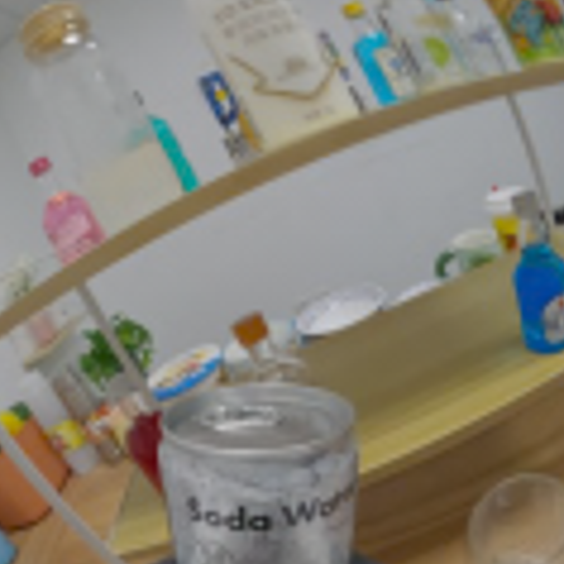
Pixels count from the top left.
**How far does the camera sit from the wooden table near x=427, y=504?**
About 338mm

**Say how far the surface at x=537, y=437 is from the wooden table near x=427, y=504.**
About 136mm

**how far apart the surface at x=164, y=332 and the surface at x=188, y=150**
About 926mm

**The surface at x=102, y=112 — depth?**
About 177mm

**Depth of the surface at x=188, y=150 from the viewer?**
About 1894mm

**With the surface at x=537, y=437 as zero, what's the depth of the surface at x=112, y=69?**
About -161mm

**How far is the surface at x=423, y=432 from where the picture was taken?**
About 220mm

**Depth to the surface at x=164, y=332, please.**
About 2087mm

